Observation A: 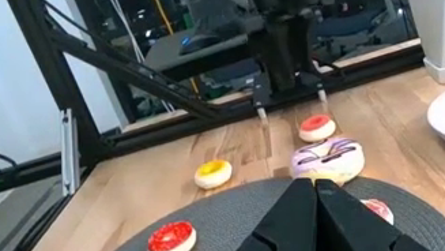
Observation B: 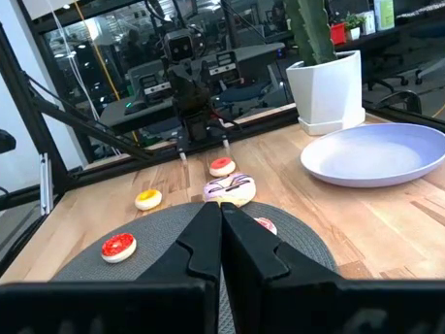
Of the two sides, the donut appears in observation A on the right.
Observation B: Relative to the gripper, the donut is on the left.
